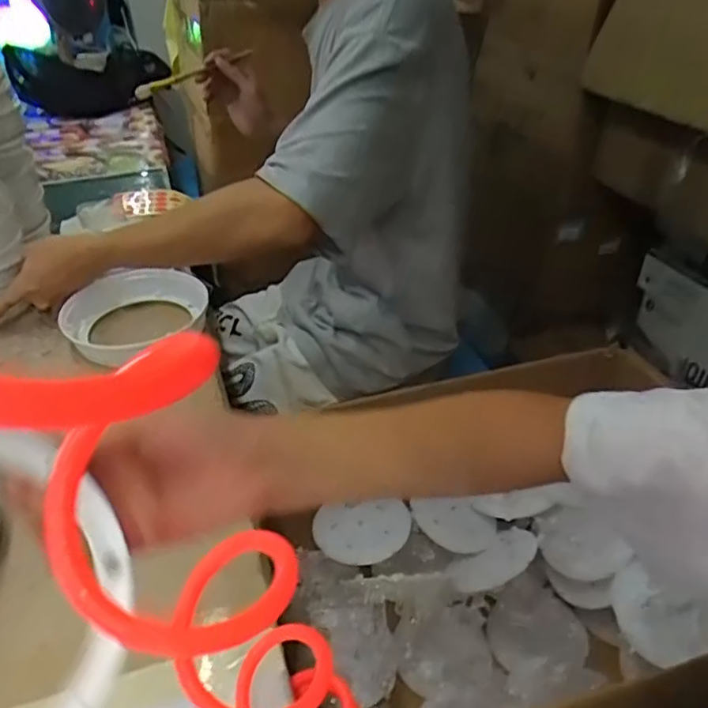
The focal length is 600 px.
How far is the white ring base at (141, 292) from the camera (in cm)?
68.9
